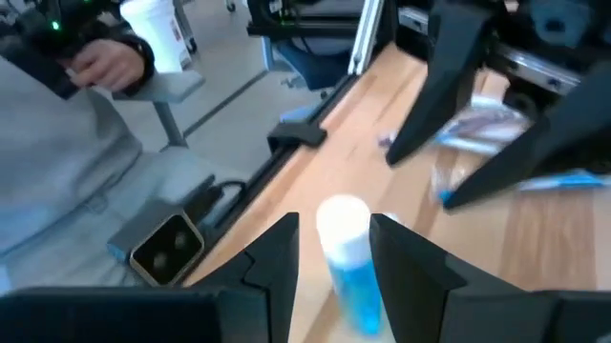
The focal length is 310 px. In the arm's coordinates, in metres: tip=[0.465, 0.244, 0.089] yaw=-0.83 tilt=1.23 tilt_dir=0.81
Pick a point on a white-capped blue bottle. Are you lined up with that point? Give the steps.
White-capped blue bottle: at (342, 213)
Going straight down, the gripper lands at: (342, 262)
Offset right in the picture ≈ 0.002 m
Offset up in the picture ≈ 0.016 m
Picture right, in the arm's axes = (cos(yaw), sin(yaw)) = (cos(-0.83), sin(-0.83)) = (0.675, -0.738)
Picture up, in the arm's axes = (-sin(yaw), cos(yaw)) = (0.738, 0.675)
Move = offset right × picture right + offset up × picture up = 0.002 × (0.675, -0.738) + 0.016 × (0.738, 0.675) = (0.013, 0.009) m
New position = tip + move = (0.465, 0.244) + (0.013, 0.009) = (0.478, 0.253) m
Length of the move = √(0.013² + 0.009²) = 0.016 m
Lined up (within 0.02 m)? 0.016 < 0.02, so yes
